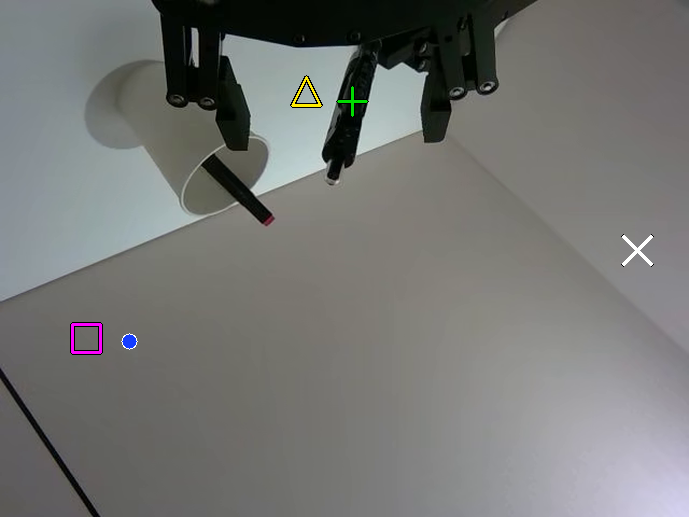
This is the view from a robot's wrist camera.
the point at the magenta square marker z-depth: 18 inches.
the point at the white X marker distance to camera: 33 inches.
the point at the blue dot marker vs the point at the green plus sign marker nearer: The point at the green plus sign marker.
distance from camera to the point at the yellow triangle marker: 22 inches.
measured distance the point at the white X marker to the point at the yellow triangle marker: 28 inches.
